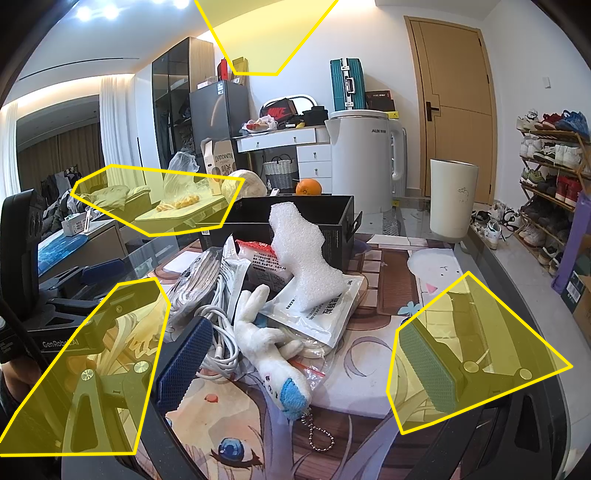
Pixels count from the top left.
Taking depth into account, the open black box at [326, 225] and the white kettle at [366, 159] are 289 mm apart.
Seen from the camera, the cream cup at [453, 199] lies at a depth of 281 mm.
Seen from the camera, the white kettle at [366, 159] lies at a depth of 417 mm.
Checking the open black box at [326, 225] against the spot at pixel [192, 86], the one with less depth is the open black box at [326, 225].
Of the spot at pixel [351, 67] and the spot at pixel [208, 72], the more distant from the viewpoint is the spot at pixel [208, 72].
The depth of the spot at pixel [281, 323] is 167 mm.
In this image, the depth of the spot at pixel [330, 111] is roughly 1784 mm.
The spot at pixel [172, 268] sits 308 mm from the camera.
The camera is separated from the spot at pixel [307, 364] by 154 mm.
